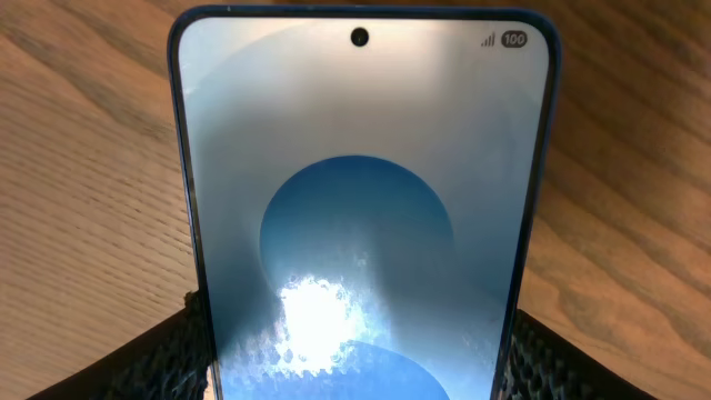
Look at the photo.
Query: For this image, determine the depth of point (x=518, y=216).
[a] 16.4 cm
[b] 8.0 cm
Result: b
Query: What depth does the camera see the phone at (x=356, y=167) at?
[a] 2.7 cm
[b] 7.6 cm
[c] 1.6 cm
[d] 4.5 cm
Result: b
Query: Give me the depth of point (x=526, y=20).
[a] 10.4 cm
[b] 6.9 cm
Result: b
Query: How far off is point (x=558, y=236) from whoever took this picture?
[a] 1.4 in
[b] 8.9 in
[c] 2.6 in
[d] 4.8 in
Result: d
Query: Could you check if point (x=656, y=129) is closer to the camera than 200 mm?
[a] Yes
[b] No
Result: a
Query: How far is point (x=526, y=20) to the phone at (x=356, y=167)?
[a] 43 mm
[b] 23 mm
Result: a
